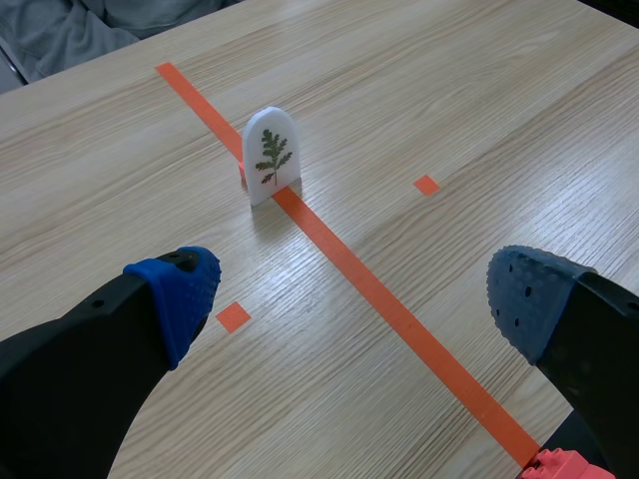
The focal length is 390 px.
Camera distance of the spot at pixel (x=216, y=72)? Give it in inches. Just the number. 18.5
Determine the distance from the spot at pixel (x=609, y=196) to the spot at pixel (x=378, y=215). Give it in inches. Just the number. 9.0
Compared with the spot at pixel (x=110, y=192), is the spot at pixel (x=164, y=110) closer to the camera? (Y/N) N
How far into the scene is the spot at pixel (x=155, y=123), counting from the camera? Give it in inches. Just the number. 16.7
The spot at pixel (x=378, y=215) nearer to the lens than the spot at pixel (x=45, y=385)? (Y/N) N
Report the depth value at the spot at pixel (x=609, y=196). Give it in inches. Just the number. 14.9
